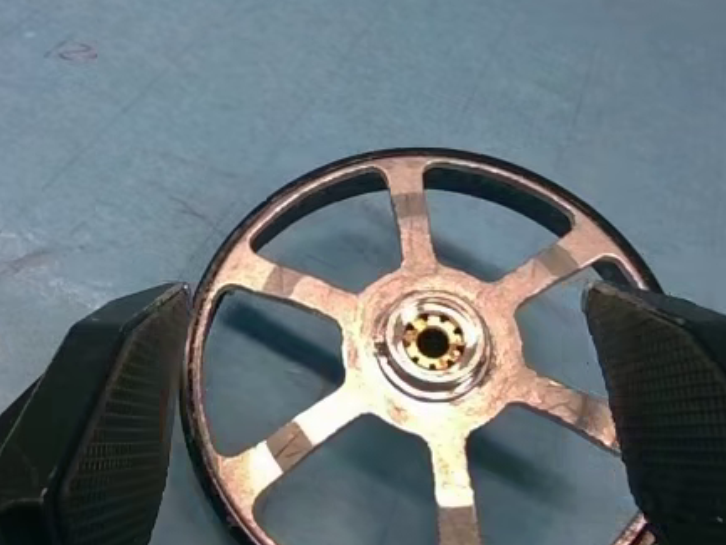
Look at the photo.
Query: Which is the more faraway one, the point at column 408, row 185 or the point at column 575, row 175?
Result: The point at column 575, row 175
Query: Tell me: the point at column 235, row 403 or the point at column 248, row 497, which is nearer the camera?
Result: The point at column 248, row 497
Query: Need the closer of the point at column 562, row 52 and the point at column 259, row 233 to the camera.
Result: The point at column 259, row 233
Query: Is the spoked rotor near column 430, row 378 less than 8 centimetres out from the lens? Write 1 for yes and 0 for no.
Result: 0
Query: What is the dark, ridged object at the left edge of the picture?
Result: It is one of the gripper's fingers.
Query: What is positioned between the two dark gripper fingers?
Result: A round metal wheel with spokes lies between the gripper fingers.
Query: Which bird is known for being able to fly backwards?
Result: The hummingbird.
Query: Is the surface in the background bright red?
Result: No, it is blue-grey.
